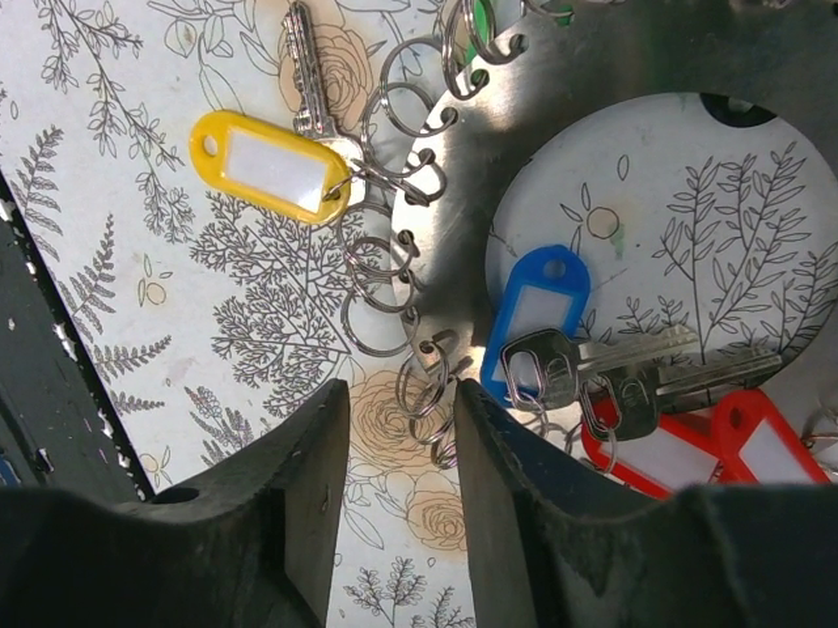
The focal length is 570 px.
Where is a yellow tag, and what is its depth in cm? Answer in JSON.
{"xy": [257, 162], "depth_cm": 15.7}
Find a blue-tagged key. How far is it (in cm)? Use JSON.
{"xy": [546, 295], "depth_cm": 15.6}
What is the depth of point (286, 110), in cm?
15.4
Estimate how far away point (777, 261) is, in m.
0.142
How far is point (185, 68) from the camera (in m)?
0.155
